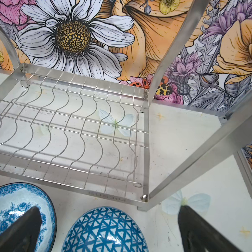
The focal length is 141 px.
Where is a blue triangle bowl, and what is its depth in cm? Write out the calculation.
Pixel: (106, 231)
Endpoints: (70, 229), (140, 229)
Apparent size = 140 - 70 = 70 px
Actual size ≈ 9.9 cm
Distance from the camera = focal length × actual size / apparent size = 141 × 9.9 / 70 = 19.9 cm
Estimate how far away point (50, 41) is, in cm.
41.4
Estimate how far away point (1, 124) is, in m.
0.33
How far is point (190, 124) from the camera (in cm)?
43.6
